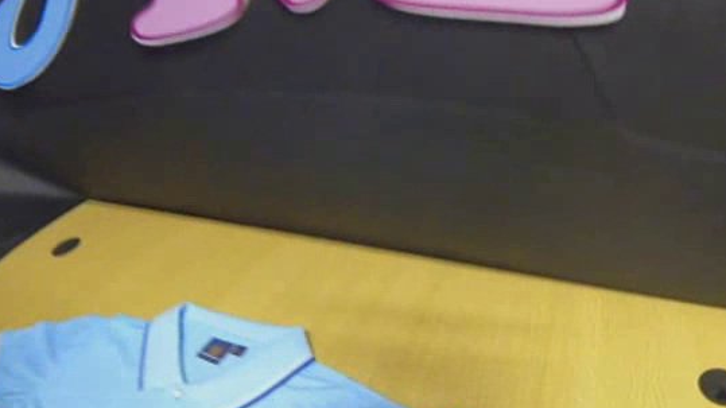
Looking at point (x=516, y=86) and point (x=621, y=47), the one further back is point (x=516, y=86).
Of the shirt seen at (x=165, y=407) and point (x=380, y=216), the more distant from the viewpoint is point (x=380, y=216).
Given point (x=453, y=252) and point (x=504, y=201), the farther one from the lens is point (x=453, y=252).
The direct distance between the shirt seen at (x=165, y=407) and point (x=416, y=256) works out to 33.4 centimeters.
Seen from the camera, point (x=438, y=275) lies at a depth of 43.4 centimeters.
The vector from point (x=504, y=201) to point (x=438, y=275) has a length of 12.5 centimeters.
